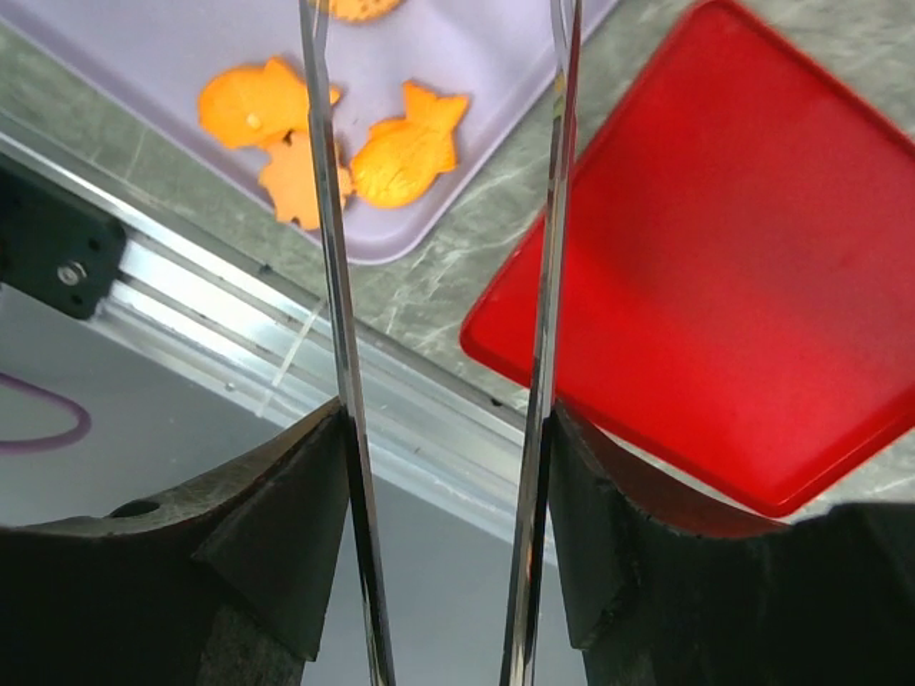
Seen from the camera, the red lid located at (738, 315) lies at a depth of 12 inches.
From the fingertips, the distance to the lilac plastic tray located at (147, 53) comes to 9 inches.
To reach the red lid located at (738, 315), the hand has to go right.
